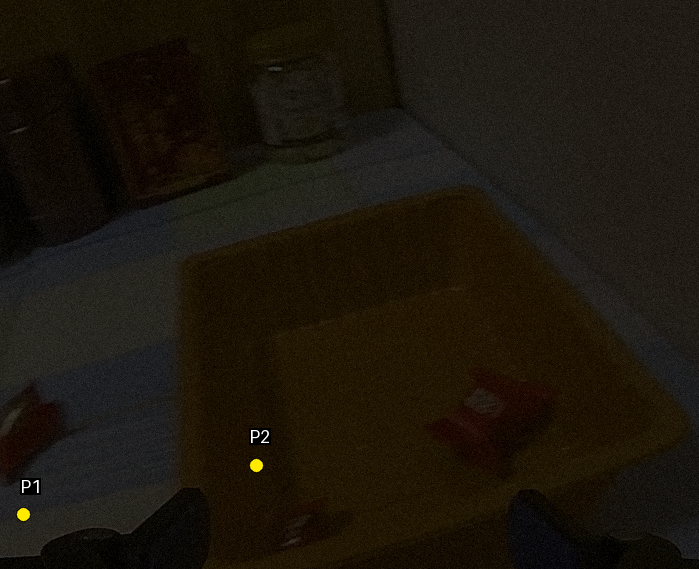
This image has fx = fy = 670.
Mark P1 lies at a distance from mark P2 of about 160 mm.
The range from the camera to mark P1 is 372 mm.
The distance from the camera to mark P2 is 358 mm.
